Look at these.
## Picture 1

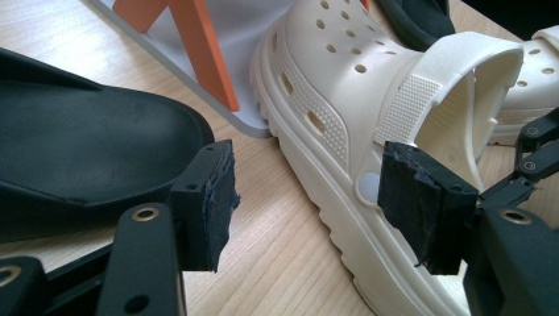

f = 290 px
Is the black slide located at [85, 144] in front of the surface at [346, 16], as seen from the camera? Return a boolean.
true
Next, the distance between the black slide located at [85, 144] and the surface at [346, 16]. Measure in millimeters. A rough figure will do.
195
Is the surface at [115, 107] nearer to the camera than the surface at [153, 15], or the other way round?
surface at [115, 107]
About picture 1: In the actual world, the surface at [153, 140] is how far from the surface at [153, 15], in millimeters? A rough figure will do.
108
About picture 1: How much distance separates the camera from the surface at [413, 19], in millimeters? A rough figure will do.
361
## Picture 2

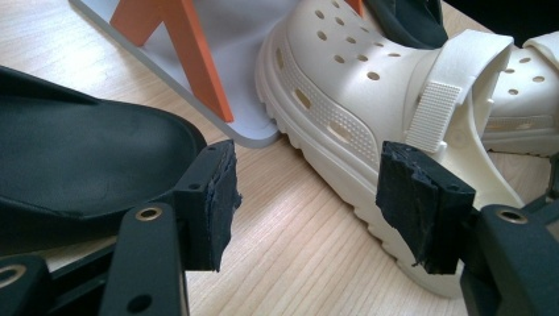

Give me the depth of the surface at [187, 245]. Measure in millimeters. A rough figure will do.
74
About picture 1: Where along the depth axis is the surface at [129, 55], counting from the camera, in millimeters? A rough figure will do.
233
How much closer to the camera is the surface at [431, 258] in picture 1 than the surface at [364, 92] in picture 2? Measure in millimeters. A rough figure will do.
108
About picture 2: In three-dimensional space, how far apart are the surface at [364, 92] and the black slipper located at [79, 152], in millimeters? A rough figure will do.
176
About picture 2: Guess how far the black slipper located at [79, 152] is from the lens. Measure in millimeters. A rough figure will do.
165
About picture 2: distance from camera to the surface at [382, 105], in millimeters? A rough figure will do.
179
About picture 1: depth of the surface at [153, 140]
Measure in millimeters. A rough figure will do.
171
